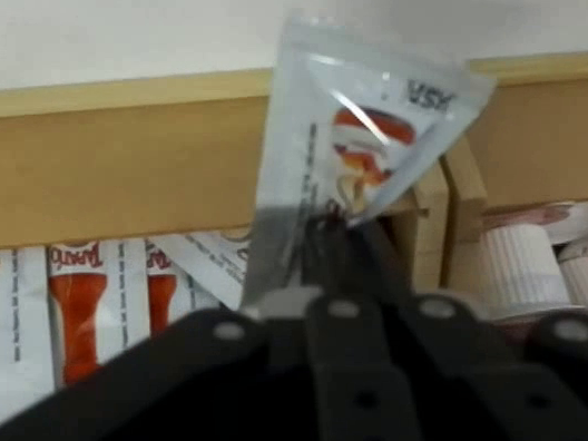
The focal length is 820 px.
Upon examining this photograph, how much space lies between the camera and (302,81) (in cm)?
14.6

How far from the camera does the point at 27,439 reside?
95 mm

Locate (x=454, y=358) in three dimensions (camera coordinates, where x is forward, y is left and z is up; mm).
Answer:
(120, -22, -19)

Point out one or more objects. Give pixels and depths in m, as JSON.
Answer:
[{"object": "similar sachets", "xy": [2, 340], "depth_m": 0.189}]

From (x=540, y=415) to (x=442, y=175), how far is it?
12.3 cm

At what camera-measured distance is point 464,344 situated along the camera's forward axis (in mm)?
124

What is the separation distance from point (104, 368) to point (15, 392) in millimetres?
85

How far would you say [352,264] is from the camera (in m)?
0.15

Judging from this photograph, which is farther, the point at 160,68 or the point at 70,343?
the point at 160,68

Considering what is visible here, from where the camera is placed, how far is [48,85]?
0.716ft

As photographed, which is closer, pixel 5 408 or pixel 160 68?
pixel 5 408

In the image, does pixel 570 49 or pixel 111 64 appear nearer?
pixel 111 64

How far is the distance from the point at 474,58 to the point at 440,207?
55 millimetres

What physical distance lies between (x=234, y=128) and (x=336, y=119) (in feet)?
0.26

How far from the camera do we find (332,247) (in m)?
0.16

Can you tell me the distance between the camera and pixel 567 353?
0.12 metres

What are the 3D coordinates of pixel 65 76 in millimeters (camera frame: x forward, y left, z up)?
(217, 63, 40)

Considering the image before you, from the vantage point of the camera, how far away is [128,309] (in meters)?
0.21
